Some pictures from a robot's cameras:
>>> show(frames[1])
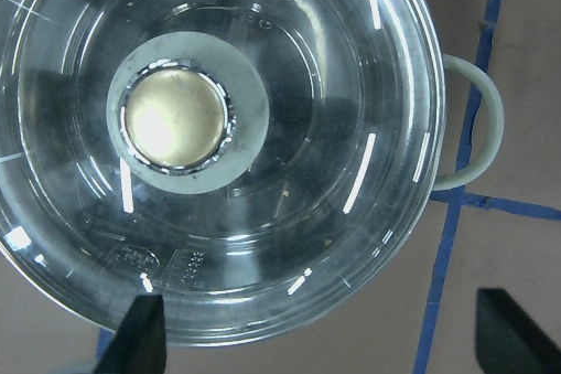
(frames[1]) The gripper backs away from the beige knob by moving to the right.
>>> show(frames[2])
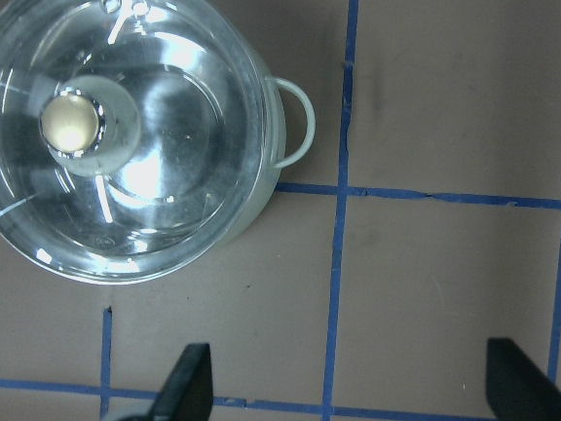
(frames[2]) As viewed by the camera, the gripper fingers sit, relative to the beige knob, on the right.
